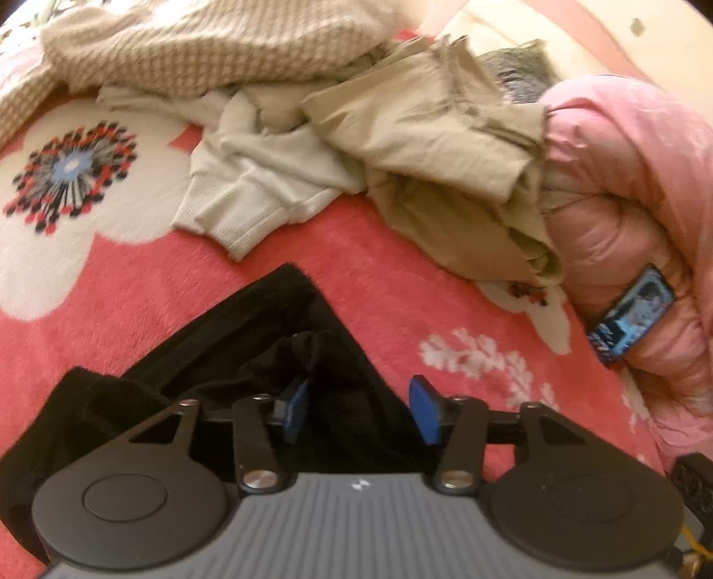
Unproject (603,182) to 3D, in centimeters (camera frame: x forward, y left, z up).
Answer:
(29.9, -29.5, 14.7)

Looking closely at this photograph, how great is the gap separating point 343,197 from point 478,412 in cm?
23.5

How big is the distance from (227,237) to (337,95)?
178 millimetres

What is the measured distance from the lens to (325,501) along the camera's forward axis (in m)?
0.055

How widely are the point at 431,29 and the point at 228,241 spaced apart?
1.405 meters

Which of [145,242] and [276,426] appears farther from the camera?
[145,242]

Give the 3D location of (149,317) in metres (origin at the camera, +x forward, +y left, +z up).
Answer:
(0.165, 0.121, -0.008)

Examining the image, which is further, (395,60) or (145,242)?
(395,60)

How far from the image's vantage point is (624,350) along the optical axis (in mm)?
359

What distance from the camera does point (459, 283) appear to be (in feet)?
0.978

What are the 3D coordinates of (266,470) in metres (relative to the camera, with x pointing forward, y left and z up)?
(0.063, 0.020, -0.036)

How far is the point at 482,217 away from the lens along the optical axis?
27.0 centimetres

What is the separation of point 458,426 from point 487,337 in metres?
0.210

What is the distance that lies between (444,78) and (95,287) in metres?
0.365

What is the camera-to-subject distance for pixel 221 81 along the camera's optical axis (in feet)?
0.799

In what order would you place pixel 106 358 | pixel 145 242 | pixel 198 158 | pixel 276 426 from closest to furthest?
pixel 276 426 < pixel 106 358 < pixel 145 242 < pixel 198 158

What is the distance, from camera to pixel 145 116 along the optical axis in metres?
0.236

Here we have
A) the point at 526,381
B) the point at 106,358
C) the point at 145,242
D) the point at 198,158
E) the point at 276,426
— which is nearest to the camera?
the point at 276,426

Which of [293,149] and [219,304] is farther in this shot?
[293,149]

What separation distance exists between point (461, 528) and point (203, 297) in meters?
0.185

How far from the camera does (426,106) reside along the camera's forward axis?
0.886 feet

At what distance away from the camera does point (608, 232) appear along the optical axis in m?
0.321

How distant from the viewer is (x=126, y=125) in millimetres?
221
